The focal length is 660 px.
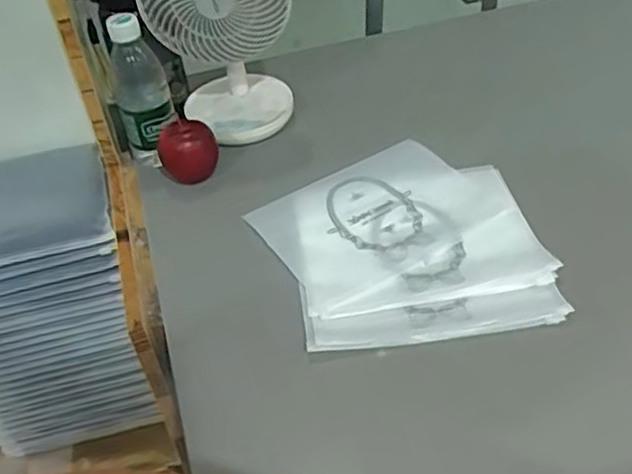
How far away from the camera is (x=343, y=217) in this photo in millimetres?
688

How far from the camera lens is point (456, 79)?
102.2 centimetres

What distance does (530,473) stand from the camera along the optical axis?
48.3cm

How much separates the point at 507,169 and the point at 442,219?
48.5cm

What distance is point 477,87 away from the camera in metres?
1.027

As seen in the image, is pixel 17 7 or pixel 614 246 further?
pixel 614 246

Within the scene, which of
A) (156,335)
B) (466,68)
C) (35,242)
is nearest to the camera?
(156,335)

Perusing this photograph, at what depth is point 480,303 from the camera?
597mm

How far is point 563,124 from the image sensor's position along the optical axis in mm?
1083

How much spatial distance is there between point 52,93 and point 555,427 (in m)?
0.612

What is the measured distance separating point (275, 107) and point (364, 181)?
15.7 cm

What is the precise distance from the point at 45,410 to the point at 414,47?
0.721 m

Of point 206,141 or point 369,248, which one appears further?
point 206,141

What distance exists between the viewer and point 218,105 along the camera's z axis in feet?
2.733

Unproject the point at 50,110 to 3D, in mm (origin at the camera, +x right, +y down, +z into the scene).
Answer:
(-303, -146, 763)

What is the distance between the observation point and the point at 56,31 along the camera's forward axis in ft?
2.218

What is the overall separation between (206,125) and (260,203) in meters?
0.115

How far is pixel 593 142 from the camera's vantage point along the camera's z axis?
1111 mm

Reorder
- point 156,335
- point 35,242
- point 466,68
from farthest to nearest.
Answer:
point 466,68 > point 35,242 > point 156,335

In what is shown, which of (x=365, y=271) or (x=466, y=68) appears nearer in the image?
(x=365, y=271)

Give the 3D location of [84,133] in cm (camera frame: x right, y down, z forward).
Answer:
(-27.0, -12.2, 77.9)

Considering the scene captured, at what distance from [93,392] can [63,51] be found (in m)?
0.424

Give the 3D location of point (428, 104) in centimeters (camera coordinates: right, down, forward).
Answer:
(17.7, -20.8, 103.0)
